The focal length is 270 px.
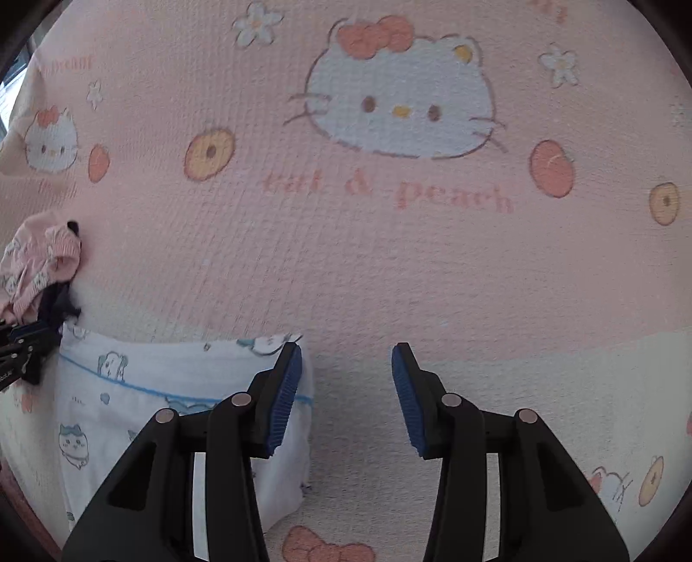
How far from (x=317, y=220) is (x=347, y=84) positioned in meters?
0.131

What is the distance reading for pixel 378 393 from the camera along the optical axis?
0.483ft

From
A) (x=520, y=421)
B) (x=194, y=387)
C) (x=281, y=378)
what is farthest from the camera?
(x=194, y=387)

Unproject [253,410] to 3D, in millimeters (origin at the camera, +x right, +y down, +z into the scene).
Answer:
(-28, 38, 73)

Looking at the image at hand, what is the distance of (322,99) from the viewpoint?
0.191m

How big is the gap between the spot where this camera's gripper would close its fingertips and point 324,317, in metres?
0.043

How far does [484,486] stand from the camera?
42 mm

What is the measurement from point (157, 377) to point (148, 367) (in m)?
0.012

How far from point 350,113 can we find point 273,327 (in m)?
0.187

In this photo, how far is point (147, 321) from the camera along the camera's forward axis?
168 mm

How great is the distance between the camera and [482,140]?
0.193 meters

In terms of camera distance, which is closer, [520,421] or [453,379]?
[520,421]

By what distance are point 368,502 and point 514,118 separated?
0.333m

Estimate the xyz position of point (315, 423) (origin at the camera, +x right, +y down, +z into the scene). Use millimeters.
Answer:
(-17, 79, 140)

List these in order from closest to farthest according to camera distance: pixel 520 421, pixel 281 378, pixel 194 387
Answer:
pixel 520 421 → pixel 281 378 → pixel 194 387

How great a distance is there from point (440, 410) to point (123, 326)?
0.235 meters

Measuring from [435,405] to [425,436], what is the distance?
0.040ft

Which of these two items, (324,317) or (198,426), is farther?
(324,317)

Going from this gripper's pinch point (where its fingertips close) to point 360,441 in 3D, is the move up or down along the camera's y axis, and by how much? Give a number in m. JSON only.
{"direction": "down", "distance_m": 0.051}

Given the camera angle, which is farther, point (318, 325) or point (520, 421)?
point (318, 325)

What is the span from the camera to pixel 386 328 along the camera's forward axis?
0.530ft

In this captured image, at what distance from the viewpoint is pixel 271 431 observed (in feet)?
0.225

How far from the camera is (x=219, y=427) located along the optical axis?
0.062m

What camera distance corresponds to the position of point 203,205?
0.203 m

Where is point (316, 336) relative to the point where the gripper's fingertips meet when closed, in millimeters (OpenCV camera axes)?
(-18, -7, 32)

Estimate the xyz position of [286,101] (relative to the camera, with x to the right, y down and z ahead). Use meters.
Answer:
(-0.051, -0.168, 0.193)

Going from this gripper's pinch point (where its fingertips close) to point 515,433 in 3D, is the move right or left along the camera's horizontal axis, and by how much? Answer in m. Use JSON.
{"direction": "right", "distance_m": 0.050}
